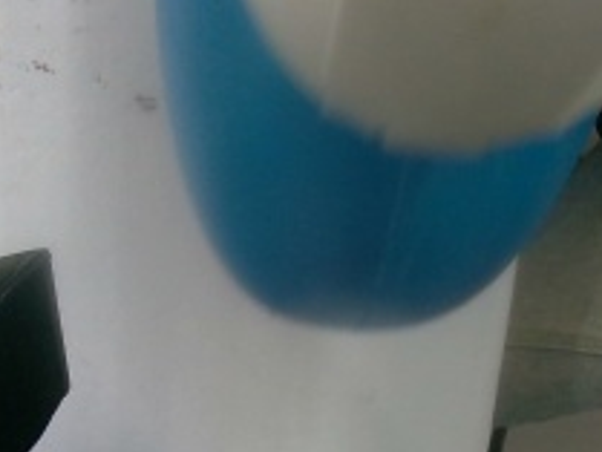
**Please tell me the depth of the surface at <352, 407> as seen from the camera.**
11.5 inches, roughly.

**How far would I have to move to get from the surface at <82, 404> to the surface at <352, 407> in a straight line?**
Roughly 5.0 inches in a straight line.

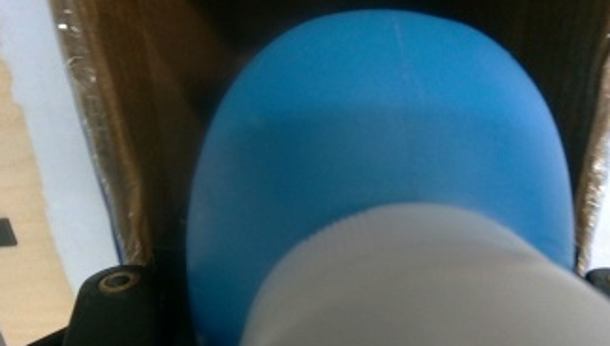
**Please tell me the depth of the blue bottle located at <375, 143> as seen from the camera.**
3.0 inches, roughly.

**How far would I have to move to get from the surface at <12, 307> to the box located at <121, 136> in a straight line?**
Roughly 12.4 inches in a straight line.

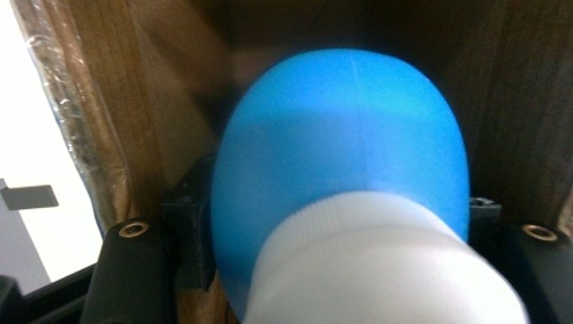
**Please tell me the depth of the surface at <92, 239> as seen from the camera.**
10.9 inches, roughly.

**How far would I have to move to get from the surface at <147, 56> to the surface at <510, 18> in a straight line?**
Roughly 3.7 inches in a straight line.

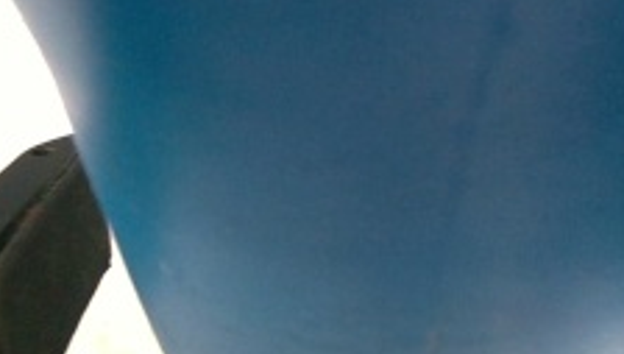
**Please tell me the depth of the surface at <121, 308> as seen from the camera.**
6.8 inches, roughly.

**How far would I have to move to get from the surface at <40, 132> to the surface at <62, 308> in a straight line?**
Roughly 6.0 inches in a straight line.

